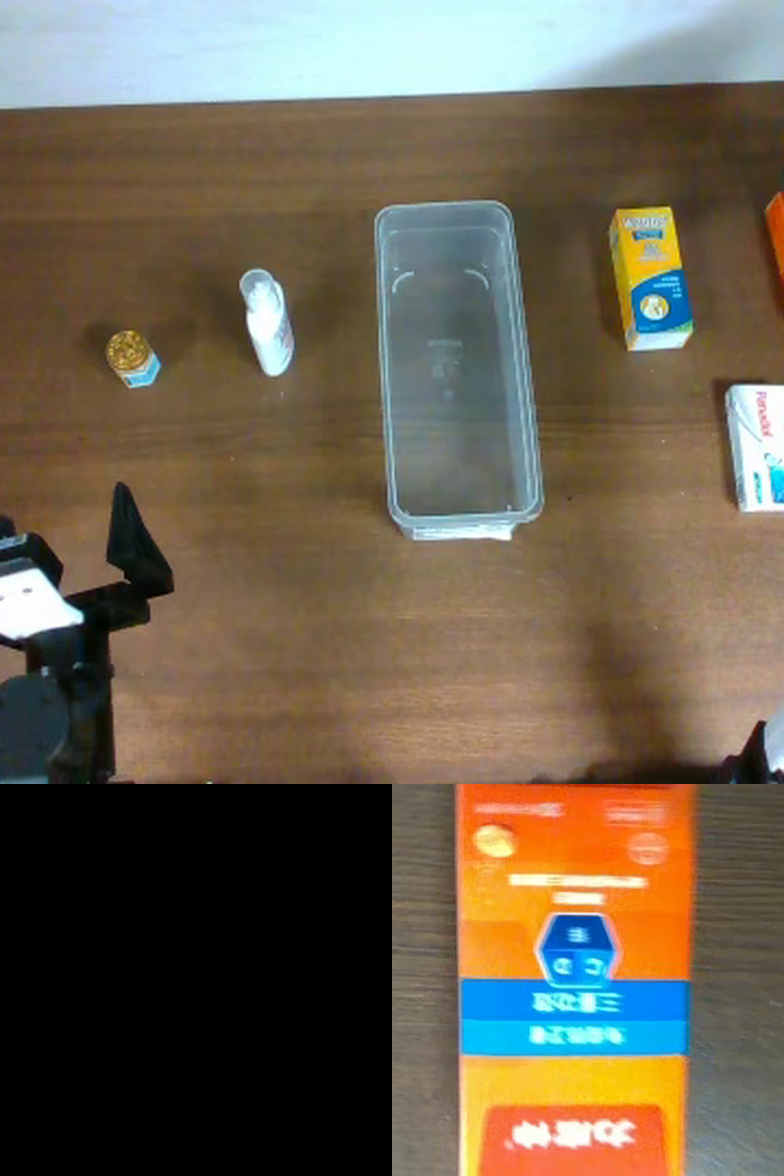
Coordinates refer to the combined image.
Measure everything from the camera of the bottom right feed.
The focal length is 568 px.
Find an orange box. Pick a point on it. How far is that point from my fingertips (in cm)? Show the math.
Where the fingertips would meet: pixel (596, 1167), depth ~ 9.5 cm
Orange box: pixel (572, 980), depth ~ 16.7 cm
Forward = object depth - fingertip depth = 16.7 - 9.5 = 7.2 cm
Right of the fingertips ~ -0.7 cm
Down from the fingertips ~ -2.9 cm
Total distance = sqrt(forward**2 + right**2 + down**2) = sqrt(7.2**2 + (-0.7)**2 + (-2.9)**2) = 7.8 cm
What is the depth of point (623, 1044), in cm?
17.0
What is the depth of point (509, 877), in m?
0.163
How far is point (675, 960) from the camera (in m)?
0.170
